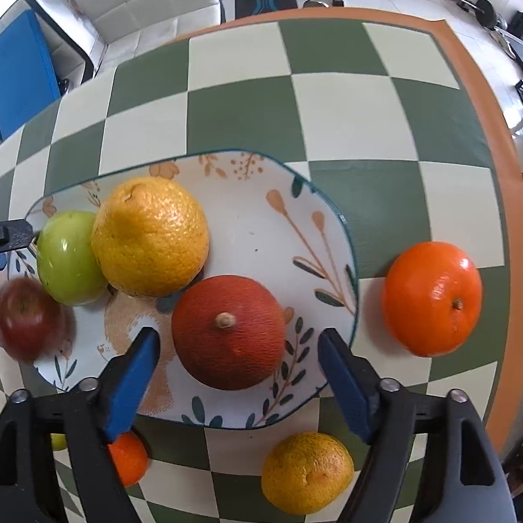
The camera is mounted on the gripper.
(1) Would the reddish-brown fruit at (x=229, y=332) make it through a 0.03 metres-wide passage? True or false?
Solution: false
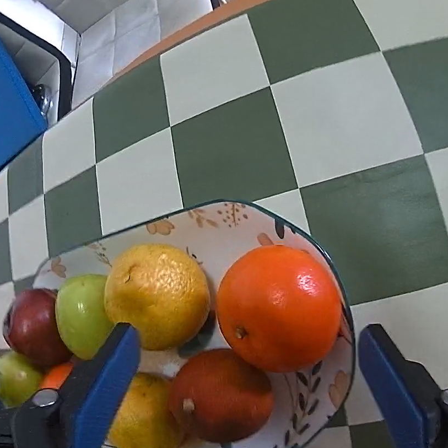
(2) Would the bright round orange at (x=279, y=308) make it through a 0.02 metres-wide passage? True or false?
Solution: false
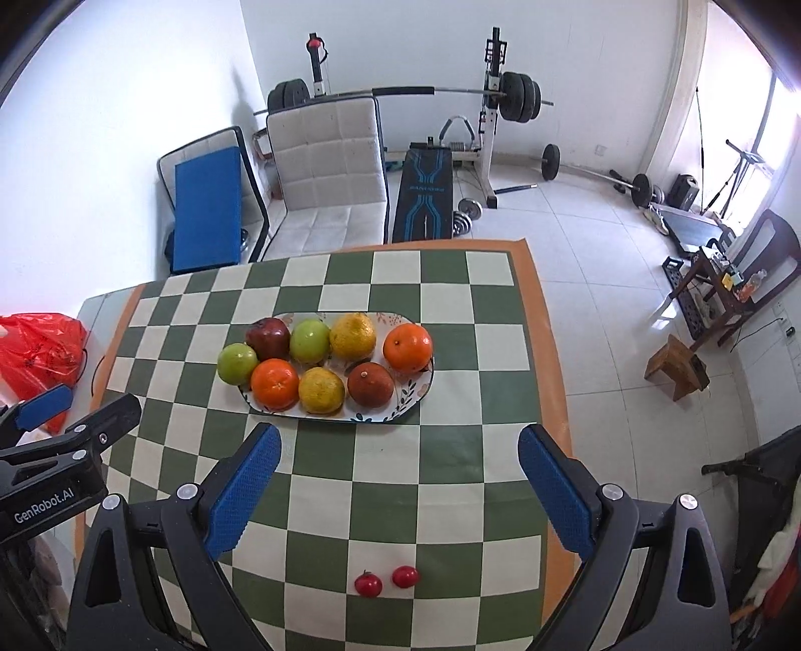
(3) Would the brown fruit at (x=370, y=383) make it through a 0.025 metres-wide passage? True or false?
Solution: false
